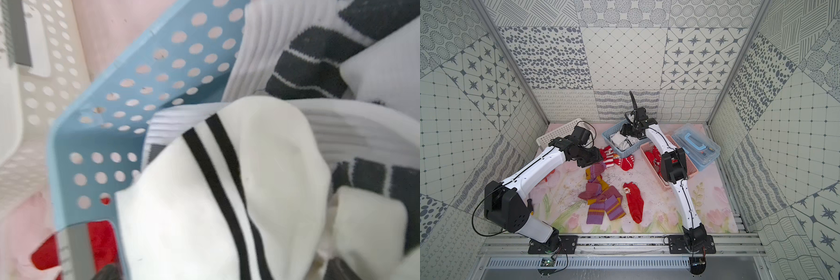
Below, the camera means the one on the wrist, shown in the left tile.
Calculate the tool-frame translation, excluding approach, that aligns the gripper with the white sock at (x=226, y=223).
right: 2 mm, up: 3 mm
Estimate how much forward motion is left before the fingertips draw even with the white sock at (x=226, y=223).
approx. 21 mm
